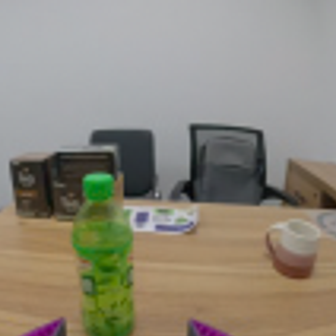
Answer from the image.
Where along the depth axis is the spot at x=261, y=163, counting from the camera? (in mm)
1366
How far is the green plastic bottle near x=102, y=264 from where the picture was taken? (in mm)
250
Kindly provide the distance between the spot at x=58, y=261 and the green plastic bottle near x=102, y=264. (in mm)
247
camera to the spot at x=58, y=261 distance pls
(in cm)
44.6
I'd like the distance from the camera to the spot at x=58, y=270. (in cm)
42.0
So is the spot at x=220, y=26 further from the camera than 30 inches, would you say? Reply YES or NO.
YES
